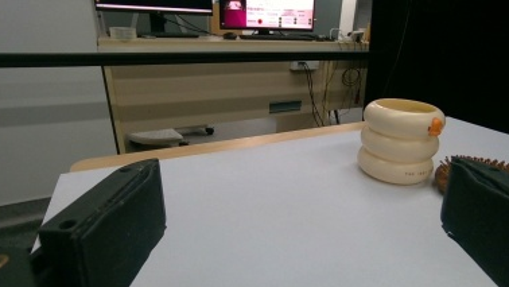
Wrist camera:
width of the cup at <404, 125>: 96 millimetres.
